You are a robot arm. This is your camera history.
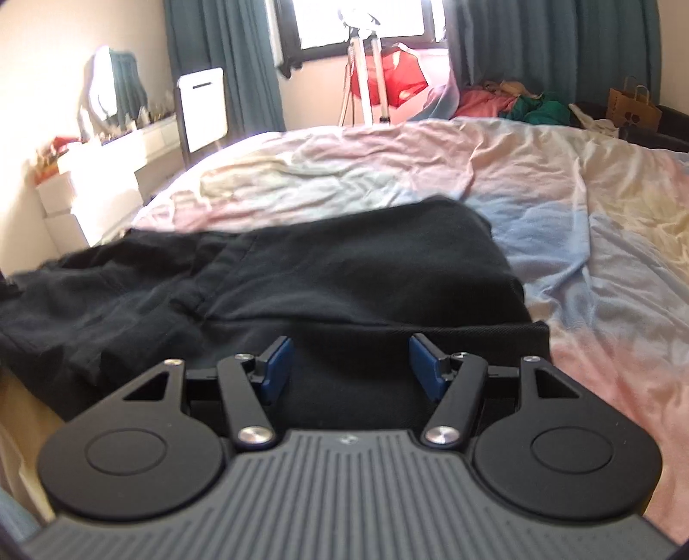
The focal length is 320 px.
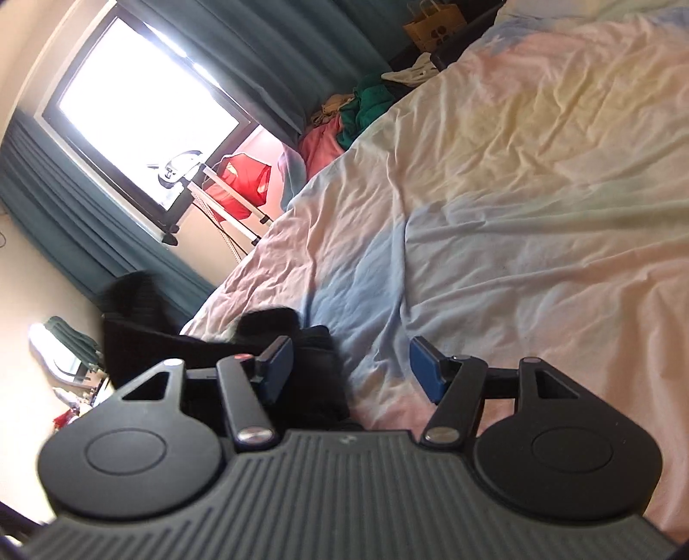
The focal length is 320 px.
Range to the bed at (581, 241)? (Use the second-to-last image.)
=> 30.0 centimetres.
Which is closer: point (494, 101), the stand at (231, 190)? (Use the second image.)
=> Point (494, 101).
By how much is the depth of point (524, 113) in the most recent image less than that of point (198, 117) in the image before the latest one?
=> 82.4 centimetres.
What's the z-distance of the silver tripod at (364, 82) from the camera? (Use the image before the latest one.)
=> 113.6 centimetres.
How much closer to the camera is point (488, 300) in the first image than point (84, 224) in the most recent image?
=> 135.9 centimetres.
